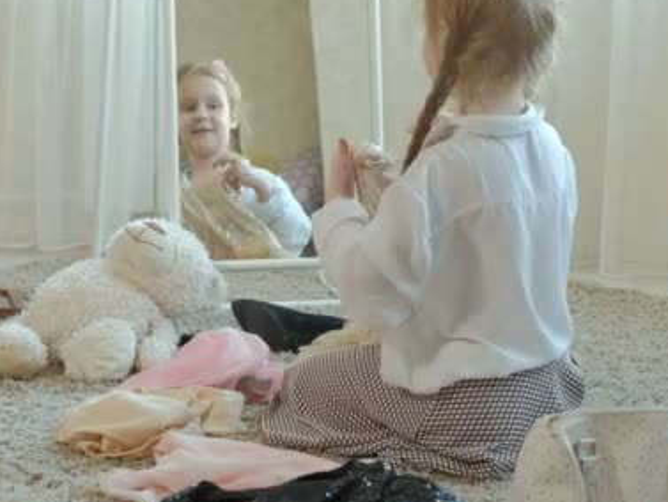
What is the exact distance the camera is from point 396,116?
295 cm

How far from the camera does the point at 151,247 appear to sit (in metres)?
2.24

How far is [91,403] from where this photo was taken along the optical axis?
185cm

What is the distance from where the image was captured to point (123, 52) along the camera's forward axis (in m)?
2.94

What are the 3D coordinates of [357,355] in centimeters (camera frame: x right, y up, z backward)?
(3, -13, -188)

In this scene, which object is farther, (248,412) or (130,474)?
(248,412)

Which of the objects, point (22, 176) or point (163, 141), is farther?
point (22, 176)

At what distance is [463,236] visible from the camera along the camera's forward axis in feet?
5.77

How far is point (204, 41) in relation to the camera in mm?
2491

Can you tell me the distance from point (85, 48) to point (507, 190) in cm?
155

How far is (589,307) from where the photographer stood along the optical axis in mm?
2638

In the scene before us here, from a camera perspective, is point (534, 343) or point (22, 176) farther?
point (22, 176)

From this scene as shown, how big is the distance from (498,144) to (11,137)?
1628 millimetres

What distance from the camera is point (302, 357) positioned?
198 centimetres

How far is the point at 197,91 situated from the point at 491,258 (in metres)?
0.90

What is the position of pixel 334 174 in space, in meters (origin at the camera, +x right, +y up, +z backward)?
(0.00, 0.10, -1.90)

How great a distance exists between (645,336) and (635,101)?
591mm

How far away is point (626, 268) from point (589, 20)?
1.59 ft

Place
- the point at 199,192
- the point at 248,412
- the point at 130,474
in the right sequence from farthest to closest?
1. the point at 199,192
2. the point at 248,412
3. the point at 130,474

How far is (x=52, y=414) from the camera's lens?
6.41 ft

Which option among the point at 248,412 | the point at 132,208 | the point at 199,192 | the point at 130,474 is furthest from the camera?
the point at 132,208

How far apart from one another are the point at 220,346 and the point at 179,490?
493 millimetres

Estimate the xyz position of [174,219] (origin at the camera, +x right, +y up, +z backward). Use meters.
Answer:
(-0.27, 0.05, -2.50)
